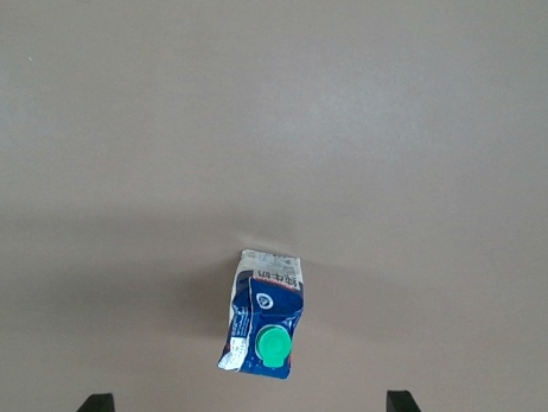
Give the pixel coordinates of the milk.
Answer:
(263, 328)

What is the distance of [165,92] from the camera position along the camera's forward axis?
0.577 m

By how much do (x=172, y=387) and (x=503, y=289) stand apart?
18.49 inches

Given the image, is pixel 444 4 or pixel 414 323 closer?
pixel 444 4

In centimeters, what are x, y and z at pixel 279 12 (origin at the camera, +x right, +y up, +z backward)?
(0.7, 23.3, -56.8)

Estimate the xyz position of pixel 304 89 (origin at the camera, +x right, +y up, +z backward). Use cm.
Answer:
(3.8, 14.3, -57.8)

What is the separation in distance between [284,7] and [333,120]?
0.484 feet

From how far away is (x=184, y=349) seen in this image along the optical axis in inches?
24.12

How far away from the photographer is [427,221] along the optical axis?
596 millimetres

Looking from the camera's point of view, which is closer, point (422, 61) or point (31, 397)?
point (422, 61)

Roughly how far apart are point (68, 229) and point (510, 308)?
59.8 cm

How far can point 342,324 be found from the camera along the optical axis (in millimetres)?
610

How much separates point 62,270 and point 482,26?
24.23 inches

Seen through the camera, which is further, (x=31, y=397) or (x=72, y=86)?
(x=31, y=397)

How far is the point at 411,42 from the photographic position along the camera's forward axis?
0.572m

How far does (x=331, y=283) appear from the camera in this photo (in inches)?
23.77

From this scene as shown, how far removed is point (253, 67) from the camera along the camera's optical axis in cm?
57.4

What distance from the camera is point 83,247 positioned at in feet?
1.960
